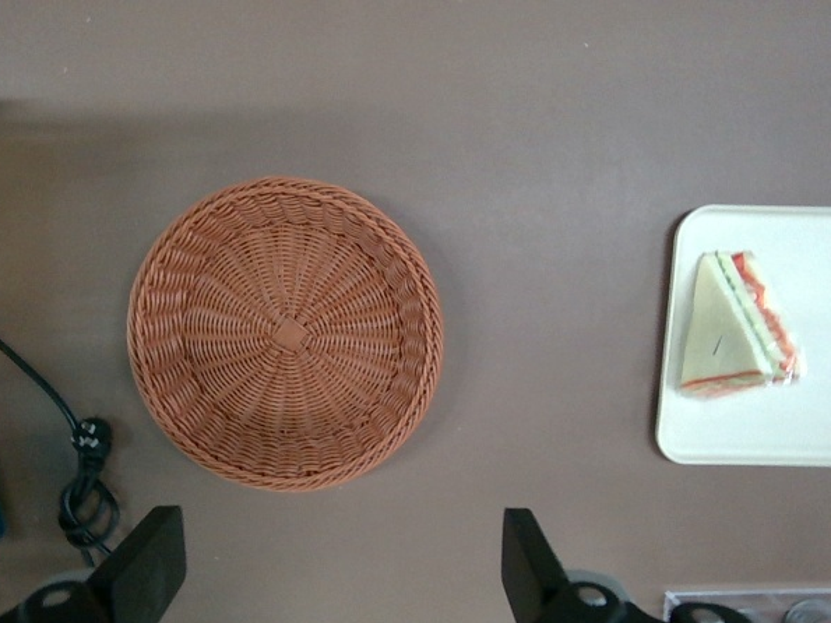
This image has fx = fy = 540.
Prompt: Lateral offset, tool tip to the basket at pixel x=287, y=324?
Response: I'd say 86 millimeters left.

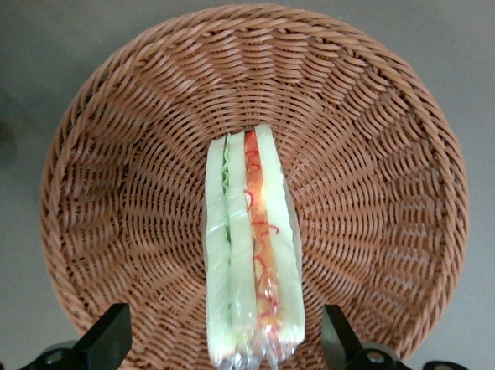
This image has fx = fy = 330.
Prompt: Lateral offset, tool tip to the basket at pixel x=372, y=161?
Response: I'd say 108 millimeters right.

